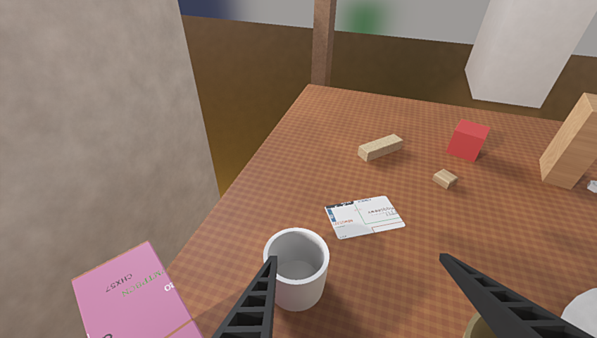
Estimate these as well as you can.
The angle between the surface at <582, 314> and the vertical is 68 degrees.
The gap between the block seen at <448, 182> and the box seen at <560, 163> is 0.126 metres.
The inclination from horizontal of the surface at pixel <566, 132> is 90 degrees.
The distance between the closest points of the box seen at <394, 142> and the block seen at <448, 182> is 0.077 metres.
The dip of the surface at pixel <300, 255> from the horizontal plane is 87 degrees.
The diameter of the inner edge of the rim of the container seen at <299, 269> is 0.051 metres.
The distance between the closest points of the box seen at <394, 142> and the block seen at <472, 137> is 0.070 metres.
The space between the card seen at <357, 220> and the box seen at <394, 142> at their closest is 0.074 metres.
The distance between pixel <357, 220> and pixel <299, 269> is 0.101 metres.
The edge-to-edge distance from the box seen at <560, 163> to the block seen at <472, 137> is 0.084 metres.
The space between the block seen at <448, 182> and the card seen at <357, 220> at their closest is 0.081 metres.
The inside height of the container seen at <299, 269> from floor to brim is 0.047 metres.
